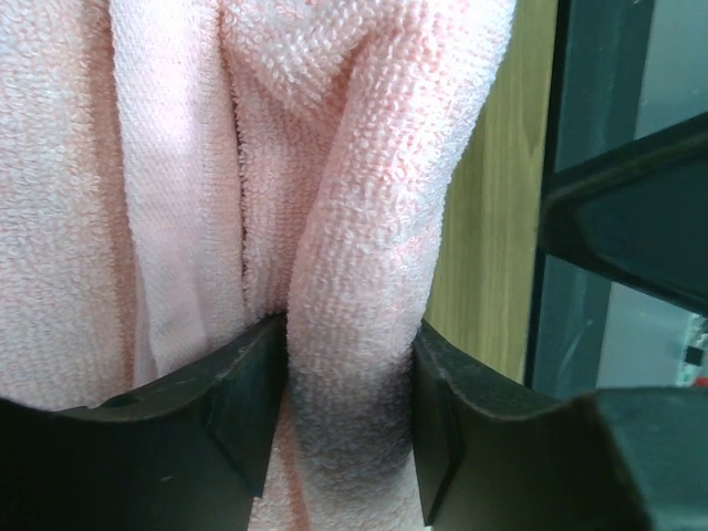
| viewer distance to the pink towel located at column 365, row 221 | 100mm |
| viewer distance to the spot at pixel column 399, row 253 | 105mm |
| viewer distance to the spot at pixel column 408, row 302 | 111mm |
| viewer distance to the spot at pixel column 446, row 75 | 94mm |
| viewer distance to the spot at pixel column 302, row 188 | 119mm |
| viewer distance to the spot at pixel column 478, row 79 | 97mm |
